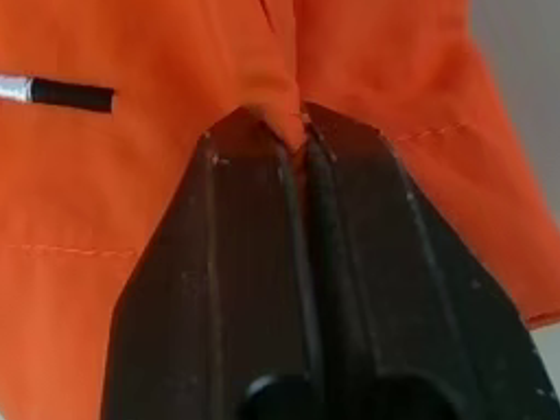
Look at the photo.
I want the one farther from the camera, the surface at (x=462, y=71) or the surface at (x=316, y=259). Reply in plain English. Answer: It would be the surface at (x=462, y=71).
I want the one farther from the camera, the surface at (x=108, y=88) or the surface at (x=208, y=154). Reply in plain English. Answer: Farther: the surface at (x=108, y=88)
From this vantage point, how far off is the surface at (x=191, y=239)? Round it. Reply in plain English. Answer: The depth is 3 inches.
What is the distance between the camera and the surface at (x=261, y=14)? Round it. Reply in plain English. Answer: The camera is 4 inches from the surface at (x=261, y=14).
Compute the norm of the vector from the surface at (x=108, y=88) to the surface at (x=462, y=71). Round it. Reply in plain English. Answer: That's roughly 2 inches.
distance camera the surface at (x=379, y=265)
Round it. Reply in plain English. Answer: About 3 inches.
